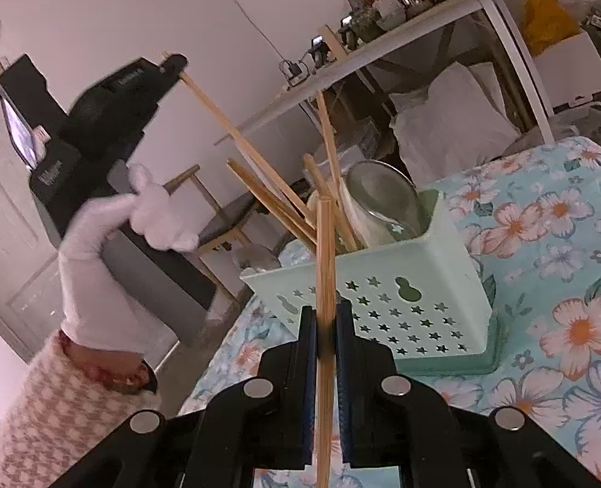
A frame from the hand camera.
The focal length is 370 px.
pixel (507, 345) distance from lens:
25.6 cm
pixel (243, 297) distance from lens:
190.4 cm
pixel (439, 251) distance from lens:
21.1 cm
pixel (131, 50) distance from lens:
180.2 cm
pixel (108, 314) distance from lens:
20.6 cm
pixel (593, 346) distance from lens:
19.0 cm
